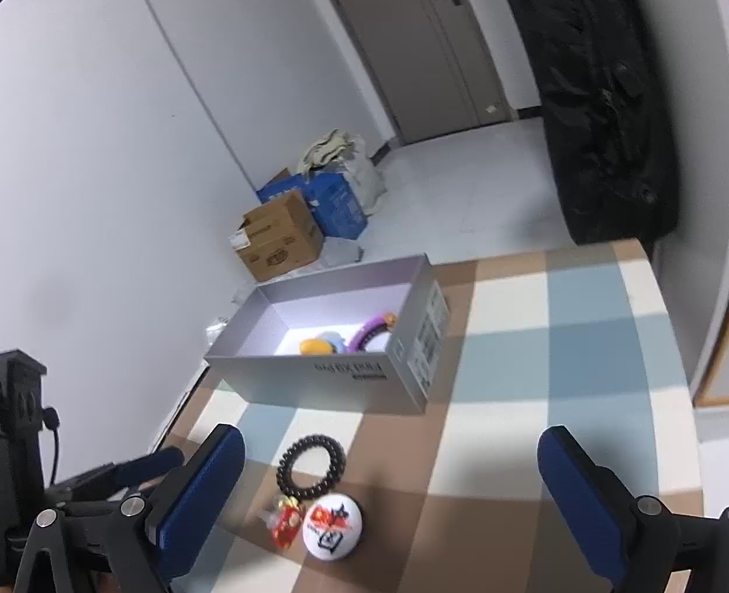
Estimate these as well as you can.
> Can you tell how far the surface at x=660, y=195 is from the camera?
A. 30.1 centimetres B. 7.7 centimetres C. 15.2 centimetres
A
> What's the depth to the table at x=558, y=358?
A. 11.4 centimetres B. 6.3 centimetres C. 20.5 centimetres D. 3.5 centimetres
C
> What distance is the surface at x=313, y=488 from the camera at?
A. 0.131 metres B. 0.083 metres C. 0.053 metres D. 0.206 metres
D
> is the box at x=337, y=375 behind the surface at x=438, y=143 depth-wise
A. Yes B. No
B
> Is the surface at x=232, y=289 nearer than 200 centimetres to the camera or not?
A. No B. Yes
B
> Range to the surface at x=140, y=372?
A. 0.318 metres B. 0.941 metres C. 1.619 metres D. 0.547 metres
B
